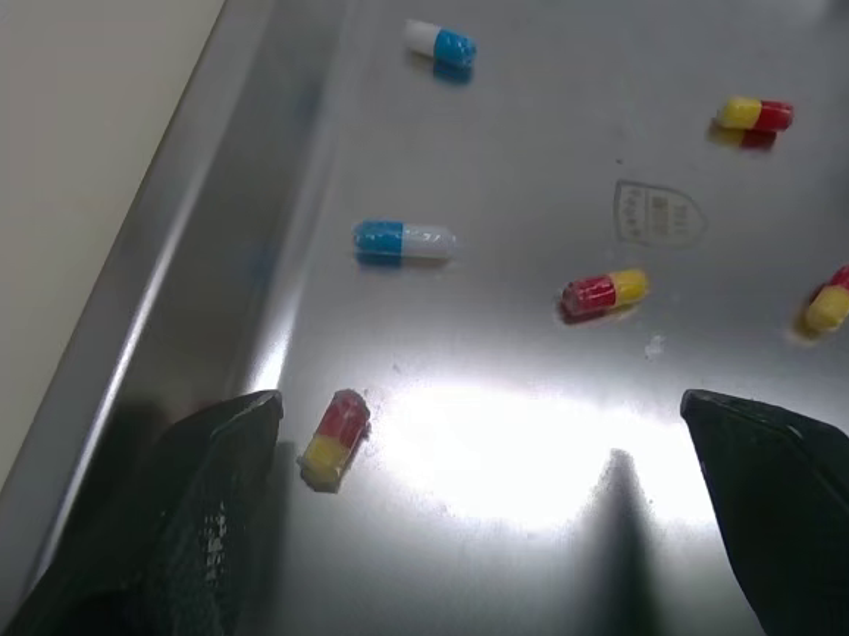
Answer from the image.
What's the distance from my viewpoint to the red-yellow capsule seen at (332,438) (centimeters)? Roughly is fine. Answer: 11 centimeters.
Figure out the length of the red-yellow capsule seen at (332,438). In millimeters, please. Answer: 19 millimeters.
